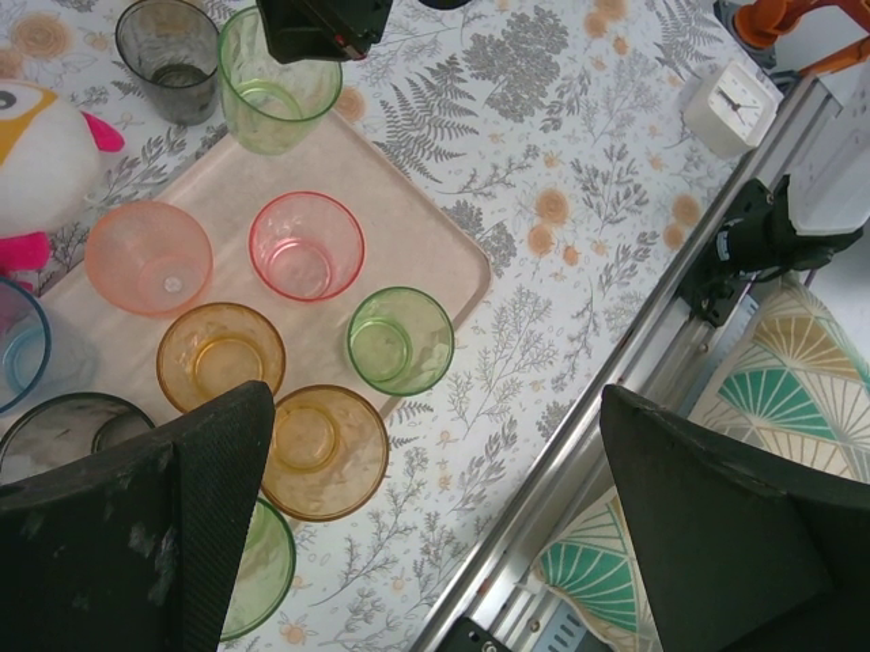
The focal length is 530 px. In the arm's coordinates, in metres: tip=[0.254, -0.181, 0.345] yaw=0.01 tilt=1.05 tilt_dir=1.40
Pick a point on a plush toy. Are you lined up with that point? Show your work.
Plush toy: at (49, 141)
Where the gripper would land if lowered vertically: (342, 404)
Gap right in the image: about -0.203 m
Gap up in the image: about 0.179 m
Image right, in the arm's axes = (cos(yaw), sin(yaw)) = (cos(0.01), sin(0.01)) = (1.000, 0.010)
Image up, in the arm's axes = (-sin(yaw), cos(yaw)) = (-0.010, 1.000)
Move = gap right * image right + gap up * image up = -0.203 * (1.000, 0.010) + 0.179 * (-0.010, 1.000) = (-0.205, 0.177) m
Goal = tip + move = (0.254, -0.181) + (-0.205, 0.177) = (0.049, -0.004) m
Length of the move = sqrt((-0.205)^2 + 0.177^2) = 0.271 m
Lined up (within 0.02 m)? 0.271 >= 0.02, so no
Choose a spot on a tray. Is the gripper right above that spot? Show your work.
Tray: at (415, 247)
Where the gripper would land if lowered vertically: (342, 404)
Gap right in the image: about 0.079 m
Gap up in the image: about 0.150 m
Image right, in the arm's axes = (cos(yaw), sin(yaw)) = (cos(0.01), sin(0.01)) = (1.000, 0.010)
Image up, in the arm's axes = (-sin(yaw), cos(yaw)) = (-0.010, 1.000)
Move = gap right * image right + gap up * image up = 0.079 * (1.000, 0.010) + 0.150 * (-0.010, 1.000) = (0.077, 0.151) m
Goal = tip + move = (0.254, -0.181) + (0.077, 0.151) = (0.331, -0.030) m
Length of the move = sqrt(0.077^2 + 0.151^2) = 0.169 m
Lined up (within 0.02 m)? 0.169 >= 0.02, so no
